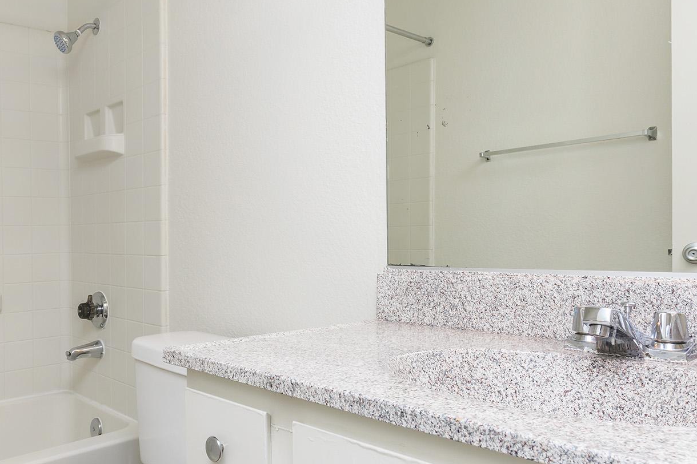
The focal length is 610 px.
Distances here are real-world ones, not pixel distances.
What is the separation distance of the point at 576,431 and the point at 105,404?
1885mm

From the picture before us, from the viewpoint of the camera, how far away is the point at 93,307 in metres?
2.05

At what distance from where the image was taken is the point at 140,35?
1.90m

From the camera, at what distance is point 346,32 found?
1.34 m

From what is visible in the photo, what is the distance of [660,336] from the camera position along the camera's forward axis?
0.89 m

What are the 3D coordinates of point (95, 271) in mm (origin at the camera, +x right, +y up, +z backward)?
(-946, -150, -2152)

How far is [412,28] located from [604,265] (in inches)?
22.2

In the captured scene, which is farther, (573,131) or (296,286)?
(296,286)

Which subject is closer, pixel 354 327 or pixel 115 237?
pixel 354 327

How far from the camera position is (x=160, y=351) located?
1457 mm

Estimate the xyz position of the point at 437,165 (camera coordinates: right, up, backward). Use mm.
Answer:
(159, 127, -1230)

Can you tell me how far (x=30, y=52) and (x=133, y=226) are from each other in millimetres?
921

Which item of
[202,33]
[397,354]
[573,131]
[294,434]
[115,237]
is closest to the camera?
[294,434]

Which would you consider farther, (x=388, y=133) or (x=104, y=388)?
(x=104, y=388)

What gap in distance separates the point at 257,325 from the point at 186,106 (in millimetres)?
686

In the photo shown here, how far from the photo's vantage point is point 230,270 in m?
1.61

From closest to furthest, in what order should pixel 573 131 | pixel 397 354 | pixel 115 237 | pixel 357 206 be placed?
pixel 397 354, pixel 573 131, pixel 357 206, pixel 115 237

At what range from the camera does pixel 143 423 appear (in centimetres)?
151

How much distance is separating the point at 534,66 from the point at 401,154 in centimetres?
27

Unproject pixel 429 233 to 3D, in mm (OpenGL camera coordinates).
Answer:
(143, -4, -1220)

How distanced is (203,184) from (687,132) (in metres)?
1.14

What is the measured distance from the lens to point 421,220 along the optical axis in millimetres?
1229

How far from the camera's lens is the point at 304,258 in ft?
4.67
